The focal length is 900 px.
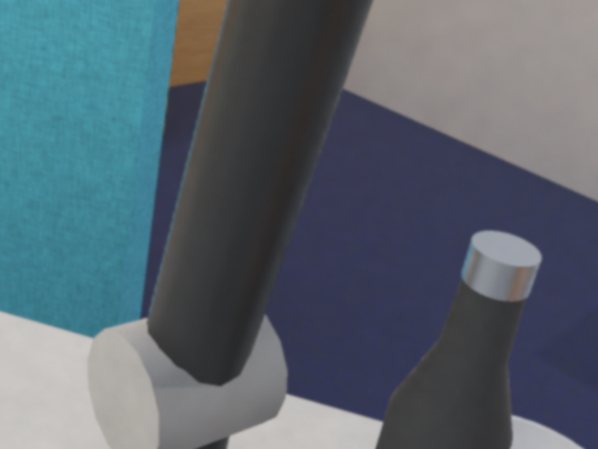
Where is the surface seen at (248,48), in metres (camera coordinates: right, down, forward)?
(-0.018, -0.064, 0.328)

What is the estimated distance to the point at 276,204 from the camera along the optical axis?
0.363 metres

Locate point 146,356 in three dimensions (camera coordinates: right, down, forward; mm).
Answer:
(-68, 60, 407)

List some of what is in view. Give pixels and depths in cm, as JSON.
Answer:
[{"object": "bottle", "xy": [452, 409], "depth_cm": 39.4}]

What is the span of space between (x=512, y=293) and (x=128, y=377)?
0.582 feet

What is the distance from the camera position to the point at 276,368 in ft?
1.448

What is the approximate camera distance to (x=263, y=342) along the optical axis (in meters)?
0.441

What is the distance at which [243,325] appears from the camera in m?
0.402

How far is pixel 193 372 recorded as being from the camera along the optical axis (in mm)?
411

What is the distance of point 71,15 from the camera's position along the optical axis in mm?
1244

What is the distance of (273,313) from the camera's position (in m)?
2.162

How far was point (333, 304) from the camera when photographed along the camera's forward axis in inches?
88.54
